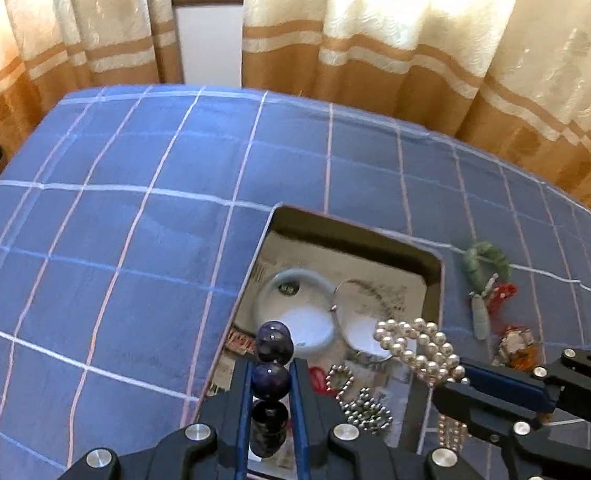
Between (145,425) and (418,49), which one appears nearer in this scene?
(145,425)

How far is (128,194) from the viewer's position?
305 millimetres

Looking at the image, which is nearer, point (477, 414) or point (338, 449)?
point (338, 449)

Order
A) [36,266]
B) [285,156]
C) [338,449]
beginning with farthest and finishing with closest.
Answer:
[285,156]
[36,266]
[338,449]

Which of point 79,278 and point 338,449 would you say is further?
point 79,278

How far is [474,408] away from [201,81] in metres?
0.940

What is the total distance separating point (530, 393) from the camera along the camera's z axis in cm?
10.8

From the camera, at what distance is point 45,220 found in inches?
10.89

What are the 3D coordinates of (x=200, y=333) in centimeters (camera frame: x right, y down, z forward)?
(-7.5, 7.3, 23.8)

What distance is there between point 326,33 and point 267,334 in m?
0.645

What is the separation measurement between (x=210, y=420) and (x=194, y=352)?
0.540ft

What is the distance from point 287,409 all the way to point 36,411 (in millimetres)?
233

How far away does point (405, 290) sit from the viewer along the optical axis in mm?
280

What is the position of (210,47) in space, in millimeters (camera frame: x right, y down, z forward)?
(-207, -516, 723)

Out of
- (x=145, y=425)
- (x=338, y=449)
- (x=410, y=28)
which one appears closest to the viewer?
(x=338, y=449)

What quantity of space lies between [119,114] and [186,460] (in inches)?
17.91

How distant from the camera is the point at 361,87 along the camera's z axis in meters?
0.695

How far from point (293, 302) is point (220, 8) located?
0.743 m

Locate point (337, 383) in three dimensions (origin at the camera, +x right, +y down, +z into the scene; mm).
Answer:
(34, 110, 231)

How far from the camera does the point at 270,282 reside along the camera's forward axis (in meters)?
0.264

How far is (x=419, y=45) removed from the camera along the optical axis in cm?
64.7

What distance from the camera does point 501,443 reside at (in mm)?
95

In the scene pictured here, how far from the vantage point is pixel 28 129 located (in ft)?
2.346
